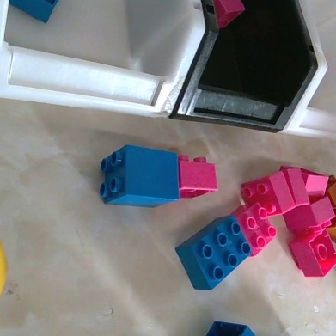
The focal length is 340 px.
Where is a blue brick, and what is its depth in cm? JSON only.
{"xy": [142, 175], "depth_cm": 20.6}
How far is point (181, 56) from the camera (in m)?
0.22
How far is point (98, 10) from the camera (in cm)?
26.8
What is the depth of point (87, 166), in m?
0.22
